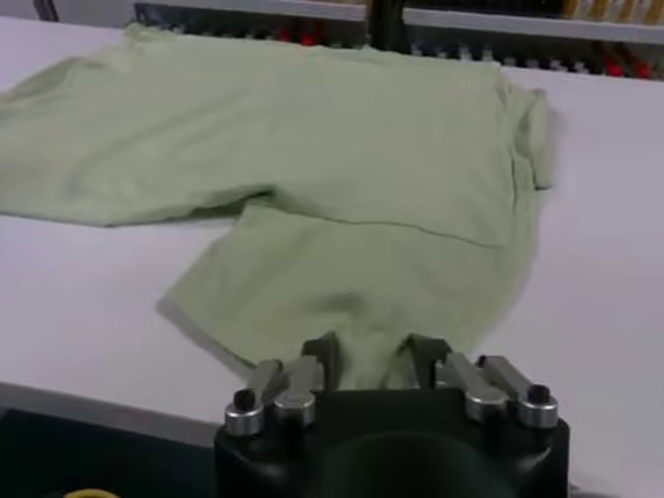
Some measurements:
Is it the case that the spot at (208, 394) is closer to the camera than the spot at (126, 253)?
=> yes
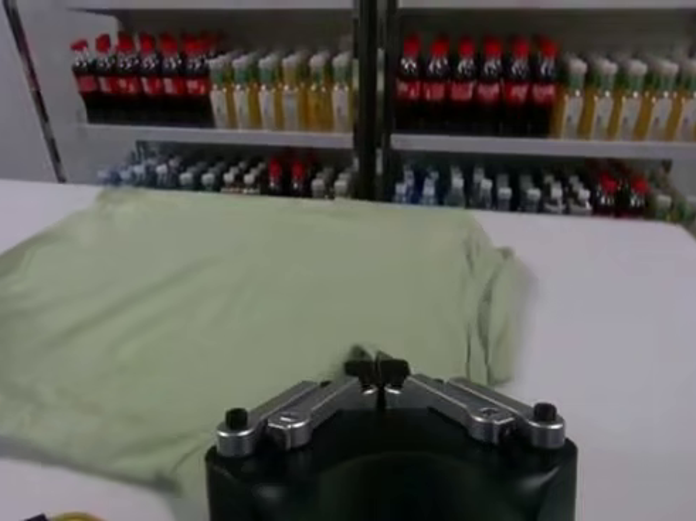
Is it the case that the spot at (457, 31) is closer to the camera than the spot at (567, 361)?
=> no
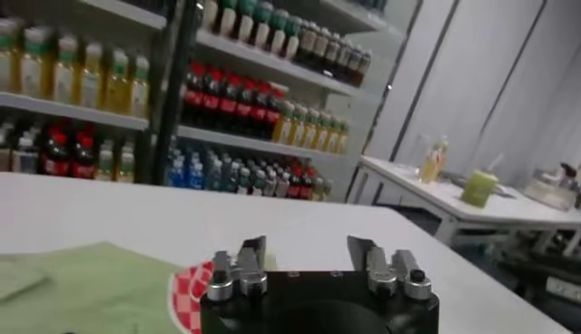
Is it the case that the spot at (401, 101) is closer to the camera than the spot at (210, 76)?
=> no
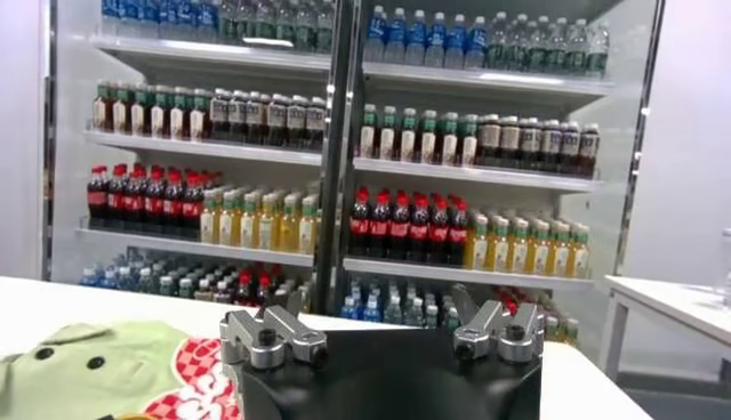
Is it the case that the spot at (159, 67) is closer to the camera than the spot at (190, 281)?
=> no
